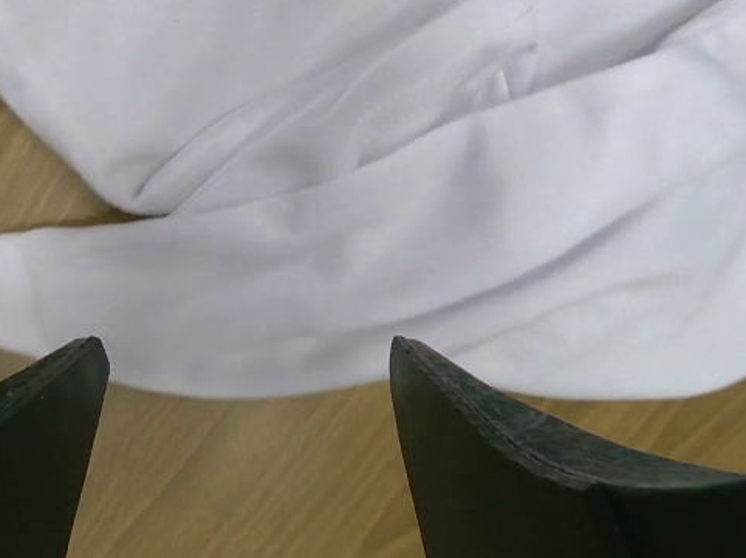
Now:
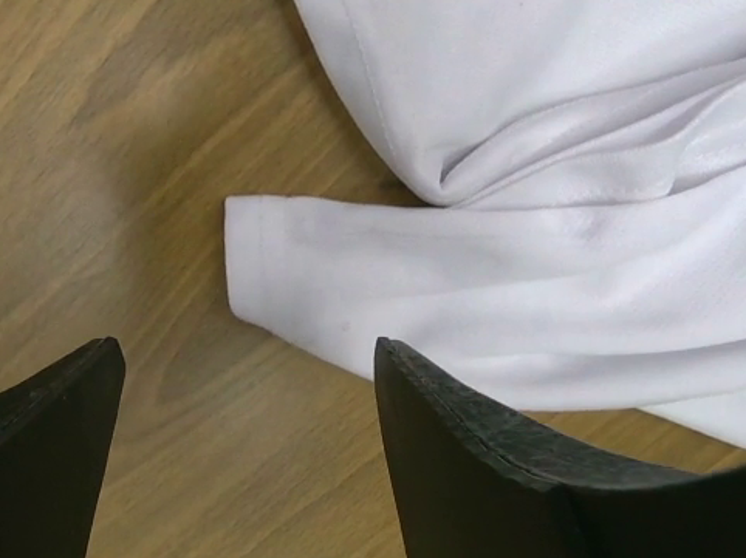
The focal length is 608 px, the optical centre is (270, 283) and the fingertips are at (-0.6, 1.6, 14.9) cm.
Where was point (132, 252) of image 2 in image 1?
out of view
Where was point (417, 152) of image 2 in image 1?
[106, 170]
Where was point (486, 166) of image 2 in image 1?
[182, 171]
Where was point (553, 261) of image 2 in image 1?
[278, 248]
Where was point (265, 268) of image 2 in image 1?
[19, 299]
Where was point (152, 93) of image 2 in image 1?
out of view
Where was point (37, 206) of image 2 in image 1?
out of view
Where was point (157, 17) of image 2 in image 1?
out of view
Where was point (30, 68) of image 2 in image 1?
out of view
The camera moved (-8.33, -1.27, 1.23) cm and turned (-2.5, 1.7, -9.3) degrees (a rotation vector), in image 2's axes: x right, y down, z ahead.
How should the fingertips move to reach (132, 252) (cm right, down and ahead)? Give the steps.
Match in image 1: out of view, so can't triangulate
Estimated depth ~ 17.8 cm
Right of the camera = (x - centre x) * depth / focal length = (132 - 270) * 17.8 / 608 = -4.0 cm
Down from the camera = (y - centre y) * depth / focal length = (252 - 283) * 17.8 / 608 = -0.9 cm
From the fingertips = (right, down, depth) - fingertips = (-4.0, -0.9, 17.8) - (-0.6, 1.6, 14.9) = (-3.4, -2.5, 2.9) cm
Between the fingers? no
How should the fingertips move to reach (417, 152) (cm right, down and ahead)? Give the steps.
Match in image 1: (106, 170)
Lens distortion: small
With the camera's turn undone = (106, 170) rotated by (2.5, -1.7, 9.3) degrees = (108, 114)
Disparity in x = 108 - 417 = -309 px
Pixels from centre = 108 - 270 = -162 px
Depth = (focal length * move right - pixels from centre * move ahead) / disparity = (608 * (-8.33) - (-162) * 1.23) / (-309) = (-5064.64 - (-199.26)) / (-309) = -4865.38 / (-309) = 15.7 cm
Right of the camera = (x - centre x) * depth / focal length = (417 - 270) * 15.7 / 608 = 3.8 cm
Down from the camera = (y - centre y) * depth / focal length = (152 - 283) * 15.7 / 608 = -3.4 cm
From the fingertips = (right, down, depth) - fingertips = (3.8, -3.4, 15.7) - (-0.6, 1.6, 14.9) = (4.4, -5.0, 0.8) cm
Between the fingers? no
